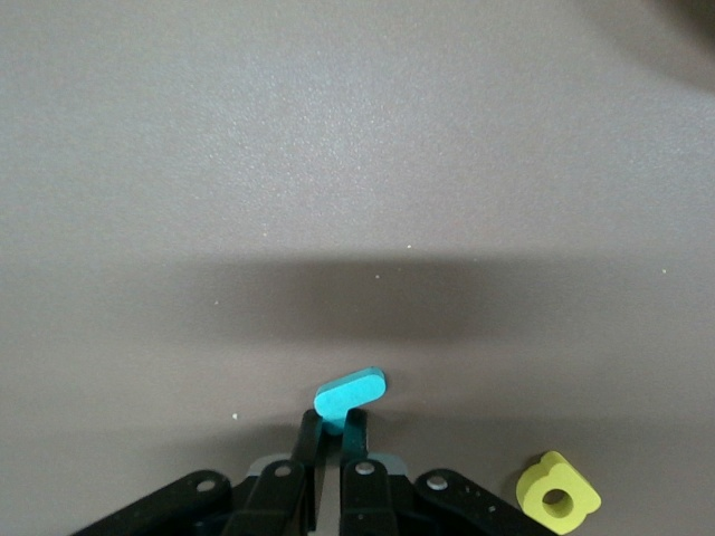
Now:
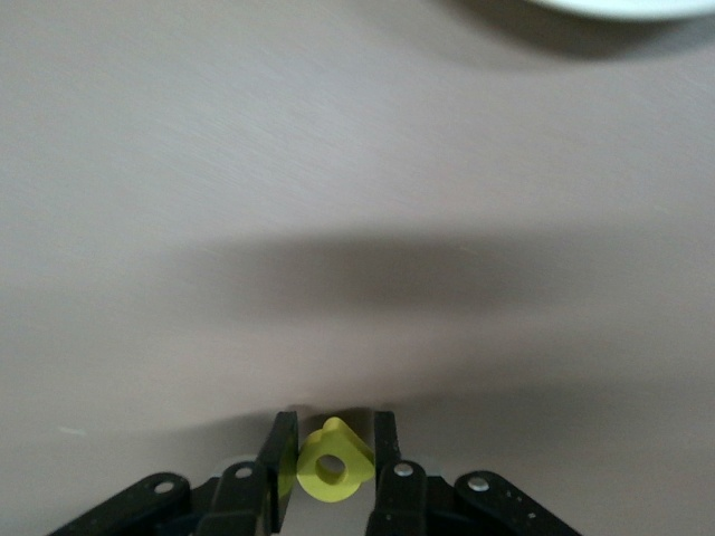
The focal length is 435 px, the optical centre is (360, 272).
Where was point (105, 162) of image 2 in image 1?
[321, 147]
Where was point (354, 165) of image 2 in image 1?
[569, 176]
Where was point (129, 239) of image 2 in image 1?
[331, 227]
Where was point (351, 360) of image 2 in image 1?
[535, 373]
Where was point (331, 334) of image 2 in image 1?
[520, 344]
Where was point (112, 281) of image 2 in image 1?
[306, 269]
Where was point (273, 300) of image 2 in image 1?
[467, 305]
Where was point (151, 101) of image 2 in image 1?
[377, 90]
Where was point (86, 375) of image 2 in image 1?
[263, 364]
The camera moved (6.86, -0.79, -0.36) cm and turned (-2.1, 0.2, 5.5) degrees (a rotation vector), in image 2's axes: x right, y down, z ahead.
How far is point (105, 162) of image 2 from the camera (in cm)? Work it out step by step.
In image 1: (321, 147)
Lens distortion: small
With the camera's turn undone = (321, 147) rotated by (2.1, -0.2, -5.5) degrees = (306, 134)
Shift in x = 306 - 105 = 201 px
Pixels from centre = 306 - 360 = -54 px
Depth = (focal length * move right - pixels from centre * move ahead) / shift = (435 * 6.86 - (-54) * (-0.36)) / 201 = (2984.1 - 19.44) / 201 = 2964.66 / 201 = 14.7 cm
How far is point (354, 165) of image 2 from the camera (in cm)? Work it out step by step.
In image 1: (569, 176)
Lens distortion: small
With the camera's turn undone = (569, 176) rotated by (2.1, -0.2, -5.5) degrees = (558, 140)
Shift in x = 558 - 354 = 204 px
Pixels from centre = 558 - 360 = 198 px
Depth = (focal length * move right - pixels from centre * move ahead) / shift = (435 * 6.86 - 198 * (-0.36)) / 204 = (2984.1 - (-71.28)) / 204 = 3055.38 / 204 = 15.0 cm
